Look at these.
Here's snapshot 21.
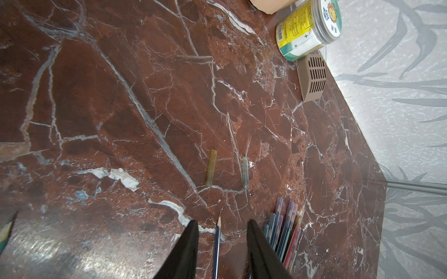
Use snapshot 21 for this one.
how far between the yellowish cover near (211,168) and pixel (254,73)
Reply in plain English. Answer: The actual distance between the yellowish cover near (211,168) and pixel (254,73) is close to 176 millimeters.
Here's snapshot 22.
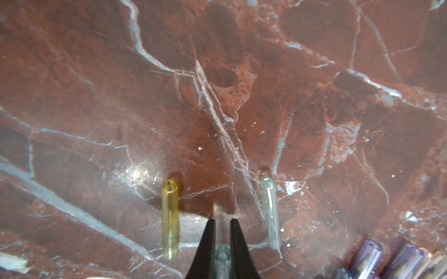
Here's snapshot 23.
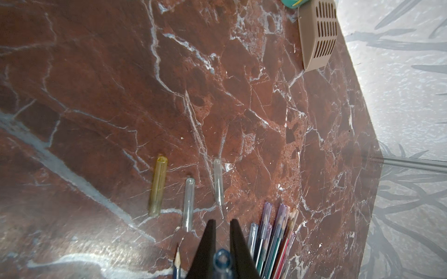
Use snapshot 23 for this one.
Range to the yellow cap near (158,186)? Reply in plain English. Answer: As far as I can tell, the yellow cap near (158,186) is 134 millimeters from the camera.
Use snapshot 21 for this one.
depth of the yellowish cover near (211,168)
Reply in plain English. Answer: The estimated depth of the yellowish cover near (211,168) from the camera is 221 millimeters.
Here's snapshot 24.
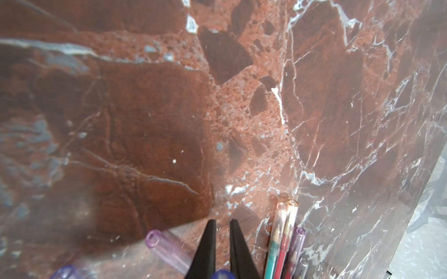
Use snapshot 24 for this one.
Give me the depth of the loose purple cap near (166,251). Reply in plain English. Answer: From the lens, the loose purple cap near (166,251) is about 95 millimeters away.
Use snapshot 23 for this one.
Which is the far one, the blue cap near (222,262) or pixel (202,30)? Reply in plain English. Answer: Of the blue cap near (222,262) and pixel (202,30), the one farther from the camera is pixel (202,30).
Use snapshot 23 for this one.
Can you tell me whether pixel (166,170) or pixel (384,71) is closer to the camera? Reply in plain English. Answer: Of pixel (166,170) and pixel (384,71), the lower depth value goes to pixel (166,170).
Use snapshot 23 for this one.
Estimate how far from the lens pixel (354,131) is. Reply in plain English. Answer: The camera depth at pixel (354,131) is 422 millimeters.
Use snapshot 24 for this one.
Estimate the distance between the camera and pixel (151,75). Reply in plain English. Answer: From the lens, pixel (151,75) is about 69 millimeters away.
